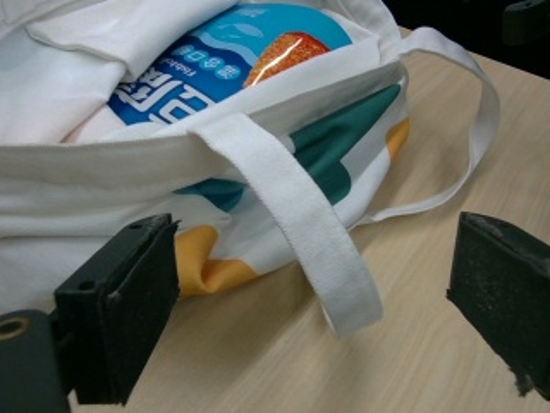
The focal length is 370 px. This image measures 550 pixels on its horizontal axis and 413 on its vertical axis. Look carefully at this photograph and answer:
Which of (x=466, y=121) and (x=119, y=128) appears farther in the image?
(x=466, y=121)

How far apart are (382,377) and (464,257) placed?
0.14 m

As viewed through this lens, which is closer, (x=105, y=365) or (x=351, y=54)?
(x=105, y=365)

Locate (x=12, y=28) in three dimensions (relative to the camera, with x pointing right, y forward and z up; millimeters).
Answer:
(-157, 226, 107)

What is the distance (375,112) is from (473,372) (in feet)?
0.55

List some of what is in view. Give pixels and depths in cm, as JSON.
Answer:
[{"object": "strap", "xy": [291, 214], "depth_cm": 14.0}]

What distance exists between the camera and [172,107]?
23.5 centimetres

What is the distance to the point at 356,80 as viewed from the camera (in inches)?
9.03

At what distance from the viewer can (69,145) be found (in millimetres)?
142

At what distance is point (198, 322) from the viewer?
218 mm

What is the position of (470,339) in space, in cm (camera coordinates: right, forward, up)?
(11.8, 22.1, -8.1)

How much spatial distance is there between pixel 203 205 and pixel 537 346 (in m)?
0.15

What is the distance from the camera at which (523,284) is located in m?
0.07

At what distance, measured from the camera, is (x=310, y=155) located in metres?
0.22

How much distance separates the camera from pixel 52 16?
248mm

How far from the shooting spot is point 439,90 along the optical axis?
0.42 m

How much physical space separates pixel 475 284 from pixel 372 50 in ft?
0.77

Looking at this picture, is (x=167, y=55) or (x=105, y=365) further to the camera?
(x=167, y=55)
